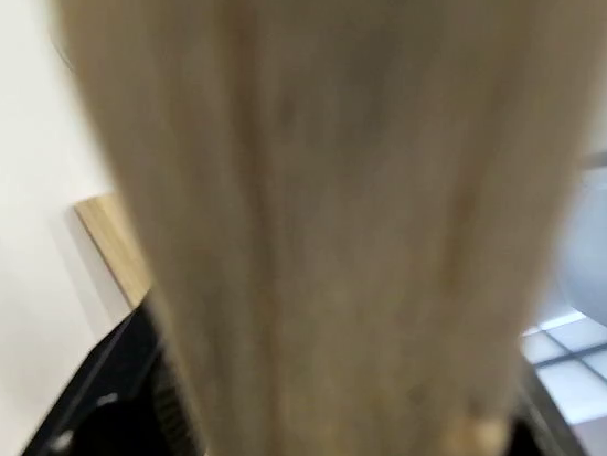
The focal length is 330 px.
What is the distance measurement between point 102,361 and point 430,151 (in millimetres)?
66

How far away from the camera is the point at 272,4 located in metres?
0.040

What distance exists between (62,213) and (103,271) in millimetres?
45

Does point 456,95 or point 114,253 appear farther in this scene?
point 114,253

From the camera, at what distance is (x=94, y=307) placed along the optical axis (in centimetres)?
19.7

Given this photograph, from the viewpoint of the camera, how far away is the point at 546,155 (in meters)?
0.043

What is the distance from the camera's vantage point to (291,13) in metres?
0.040

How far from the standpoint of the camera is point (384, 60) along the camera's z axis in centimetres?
4.0

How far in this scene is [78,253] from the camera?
20.2cm

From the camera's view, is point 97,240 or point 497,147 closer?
point 497,147

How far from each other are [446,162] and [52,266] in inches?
8.36

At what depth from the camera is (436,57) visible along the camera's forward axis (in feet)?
0.132

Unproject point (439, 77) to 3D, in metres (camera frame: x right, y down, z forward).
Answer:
(0.017, -0.018, 0.041)

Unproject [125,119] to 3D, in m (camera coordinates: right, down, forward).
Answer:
(-0.024, -0.014, 0.046)

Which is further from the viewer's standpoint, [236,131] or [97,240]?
[97,240]

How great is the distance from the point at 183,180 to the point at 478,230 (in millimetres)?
40

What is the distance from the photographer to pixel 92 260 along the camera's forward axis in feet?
0.679

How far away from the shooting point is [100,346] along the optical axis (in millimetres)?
64

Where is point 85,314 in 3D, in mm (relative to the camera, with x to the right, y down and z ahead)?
(-121, 48, 191)
